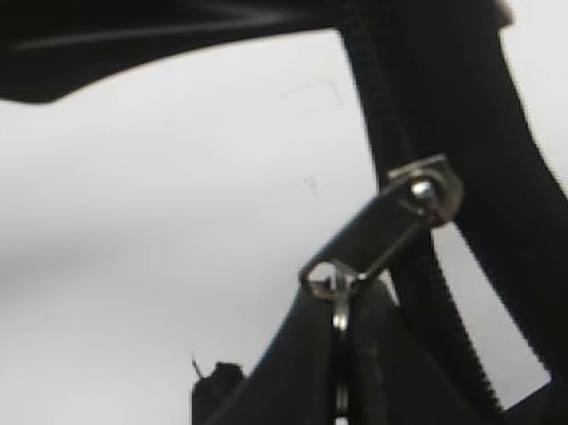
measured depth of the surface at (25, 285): 40.7 cm
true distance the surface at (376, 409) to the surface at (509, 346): 23.5 cm
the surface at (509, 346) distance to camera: 29.7 cm
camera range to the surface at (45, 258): 41.4 cm
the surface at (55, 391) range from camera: 36.3 cm
